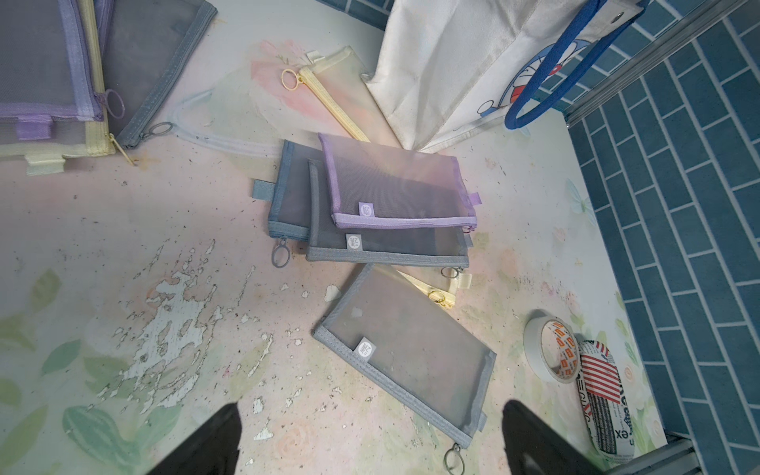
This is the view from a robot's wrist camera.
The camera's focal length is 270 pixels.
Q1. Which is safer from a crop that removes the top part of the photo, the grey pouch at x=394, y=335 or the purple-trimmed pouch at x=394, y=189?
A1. The grey pouch.

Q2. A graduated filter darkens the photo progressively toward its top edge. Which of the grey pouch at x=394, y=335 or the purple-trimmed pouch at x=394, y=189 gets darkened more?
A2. The purple-trimmed pouch.

